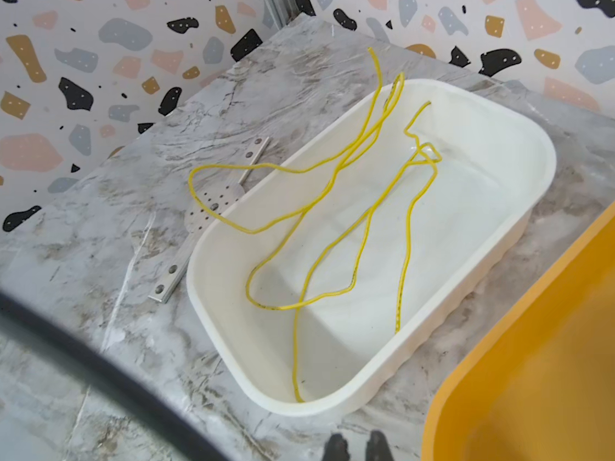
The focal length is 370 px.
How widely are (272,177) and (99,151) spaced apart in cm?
40.7

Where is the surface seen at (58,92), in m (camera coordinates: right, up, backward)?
(-0.314, 0.166, -0.530)

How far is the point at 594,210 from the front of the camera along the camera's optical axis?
0.825 feet

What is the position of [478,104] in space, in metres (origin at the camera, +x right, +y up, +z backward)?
(0.128, 0.088, -0.263)

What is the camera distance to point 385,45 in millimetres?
465

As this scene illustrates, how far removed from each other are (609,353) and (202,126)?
1.543ft

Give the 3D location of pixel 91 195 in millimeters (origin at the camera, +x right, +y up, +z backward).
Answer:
(-256, 38, -489)

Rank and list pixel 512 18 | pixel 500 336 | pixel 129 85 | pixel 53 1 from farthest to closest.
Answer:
pixel 129 85, pixel 53 1, pixel 512 18, pixel 500 336

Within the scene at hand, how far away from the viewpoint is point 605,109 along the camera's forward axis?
31.2cm

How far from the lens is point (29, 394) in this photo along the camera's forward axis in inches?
13.57

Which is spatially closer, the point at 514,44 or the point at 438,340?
the point at 438,340

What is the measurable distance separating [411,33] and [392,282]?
32.3 centimetres

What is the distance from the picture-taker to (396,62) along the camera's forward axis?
43.5 cm

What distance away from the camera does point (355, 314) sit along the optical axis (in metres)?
0.27

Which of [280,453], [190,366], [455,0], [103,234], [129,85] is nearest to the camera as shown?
[280,453]

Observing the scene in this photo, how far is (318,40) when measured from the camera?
0.53m

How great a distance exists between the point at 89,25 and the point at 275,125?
0.902ft

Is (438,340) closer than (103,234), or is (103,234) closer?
(438,340)

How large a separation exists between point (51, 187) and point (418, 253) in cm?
53.3

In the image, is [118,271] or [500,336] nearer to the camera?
[500,336]

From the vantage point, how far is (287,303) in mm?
297

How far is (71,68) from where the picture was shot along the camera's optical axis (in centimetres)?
52.6

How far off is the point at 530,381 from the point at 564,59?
0.28 m
